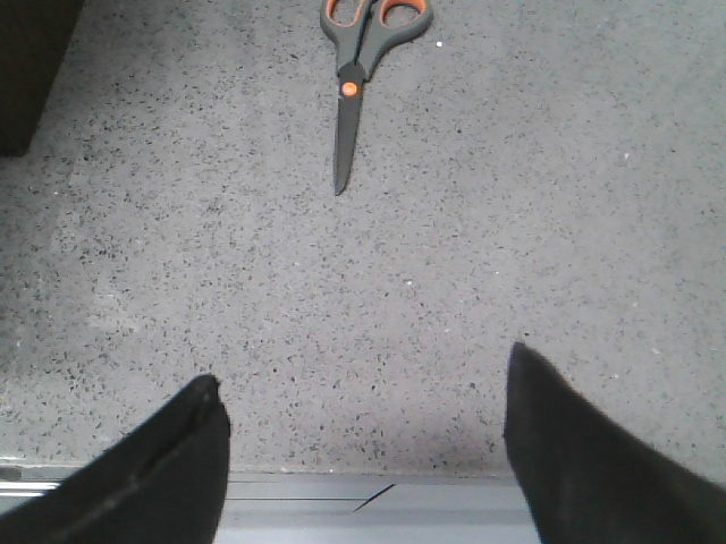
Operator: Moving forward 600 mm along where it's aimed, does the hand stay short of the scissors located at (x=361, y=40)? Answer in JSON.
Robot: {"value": false}
